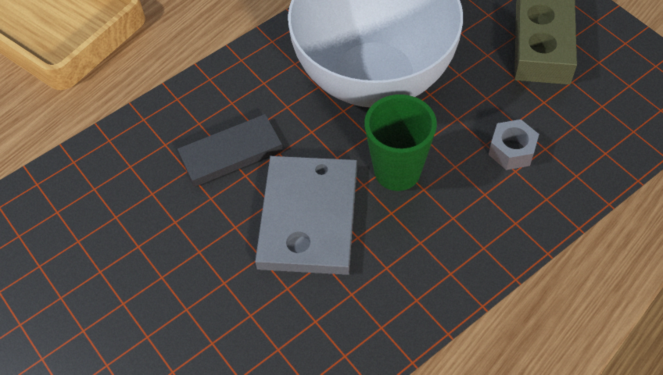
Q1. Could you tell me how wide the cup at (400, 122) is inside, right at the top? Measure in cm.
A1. 4.4 cm

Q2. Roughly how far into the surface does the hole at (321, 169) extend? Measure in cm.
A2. 0.9 cm

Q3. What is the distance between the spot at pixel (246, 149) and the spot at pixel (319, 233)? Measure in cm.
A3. 9.4 cm

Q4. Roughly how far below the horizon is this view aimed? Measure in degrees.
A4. 58°

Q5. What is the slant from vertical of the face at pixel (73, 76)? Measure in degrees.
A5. 0°

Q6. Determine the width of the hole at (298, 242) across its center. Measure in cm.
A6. 1.7 cm

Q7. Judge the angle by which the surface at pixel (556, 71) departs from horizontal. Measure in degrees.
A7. 90°

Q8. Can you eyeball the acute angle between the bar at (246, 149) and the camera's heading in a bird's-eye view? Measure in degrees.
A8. 68°

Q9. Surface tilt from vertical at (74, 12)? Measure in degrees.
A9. 90°

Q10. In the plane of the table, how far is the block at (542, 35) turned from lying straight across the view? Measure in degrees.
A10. 83°

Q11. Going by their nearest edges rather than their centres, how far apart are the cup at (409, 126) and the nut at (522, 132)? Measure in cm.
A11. 5.1 cm

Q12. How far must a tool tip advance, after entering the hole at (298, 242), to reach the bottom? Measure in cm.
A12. 0.7 cm

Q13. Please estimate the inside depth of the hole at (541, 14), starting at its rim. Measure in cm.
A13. 1.1 cm

